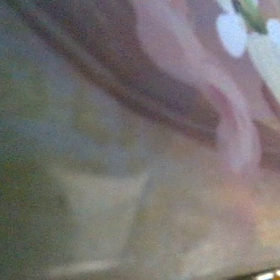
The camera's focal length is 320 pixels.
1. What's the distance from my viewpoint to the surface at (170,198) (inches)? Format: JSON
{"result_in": 1.9}
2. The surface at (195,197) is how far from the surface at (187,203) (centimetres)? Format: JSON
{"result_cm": 0.2}
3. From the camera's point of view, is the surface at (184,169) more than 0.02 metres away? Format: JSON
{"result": true}
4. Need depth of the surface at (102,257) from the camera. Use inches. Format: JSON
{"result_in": 1.7}
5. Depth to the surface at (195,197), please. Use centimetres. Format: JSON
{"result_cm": 5.0}
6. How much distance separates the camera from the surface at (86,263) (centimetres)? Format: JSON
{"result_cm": 4.3}
